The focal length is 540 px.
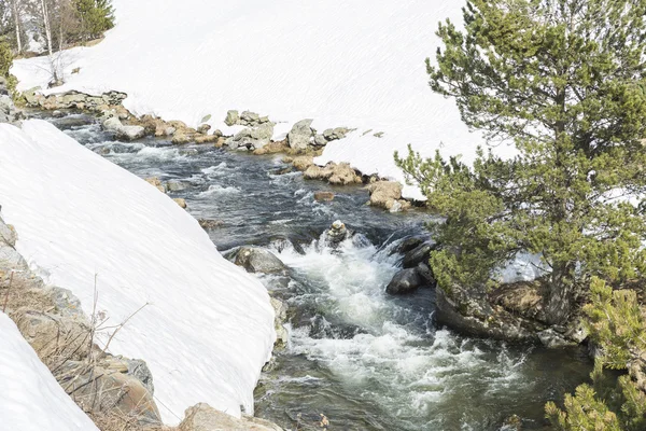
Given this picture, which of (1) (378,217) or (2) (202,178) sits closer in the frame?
(1) (378,217)

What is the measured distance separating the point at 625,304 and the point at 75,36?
58.3m

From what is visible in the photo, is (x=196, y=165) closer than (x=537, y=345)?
No

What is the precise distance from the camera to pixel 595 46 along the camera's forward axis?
366 inches

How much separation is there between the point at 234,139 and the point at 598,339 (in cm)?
2690

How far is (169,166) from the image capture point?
26922mm

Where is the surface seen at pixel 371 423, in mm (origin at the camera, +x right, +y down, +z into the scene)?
(877, 3730, 9586)

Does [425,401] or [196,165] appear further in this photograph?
[196,165]

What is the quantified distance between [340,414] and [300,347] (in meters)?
2.53

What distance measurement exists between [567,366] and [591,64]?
19.8ft

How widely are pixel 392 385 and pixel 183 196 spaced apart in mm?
14089

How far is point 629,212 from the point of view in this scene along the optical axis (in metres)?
9.59

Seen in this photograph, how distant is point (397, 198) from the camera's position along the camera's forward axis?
69.9 ft

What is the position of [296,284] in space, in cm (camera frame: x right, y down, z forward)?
(-73, 193, 1488)

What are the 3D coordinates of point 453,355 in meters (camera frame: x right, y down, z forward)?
(2.88, 3.07, 11.80)

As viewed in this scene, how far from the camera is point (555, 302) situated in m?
11.6

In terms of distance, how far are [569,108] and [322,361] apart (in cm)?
705

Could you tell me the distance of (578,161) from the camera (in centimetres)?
964

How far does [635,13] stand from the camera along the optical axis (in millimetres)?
9531

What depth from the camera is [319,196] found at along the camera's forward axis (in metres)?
21.9

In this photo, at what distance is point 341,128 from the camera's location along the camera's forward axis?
28.9 m

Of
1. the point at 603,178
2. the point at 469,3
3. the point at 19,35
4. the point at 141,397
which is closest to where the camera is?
the point at 141,397

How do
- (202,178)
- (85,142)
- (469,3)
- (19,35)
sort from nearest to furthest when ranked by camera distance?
(469,3)
(202,178)
(85,142)
(19,35)
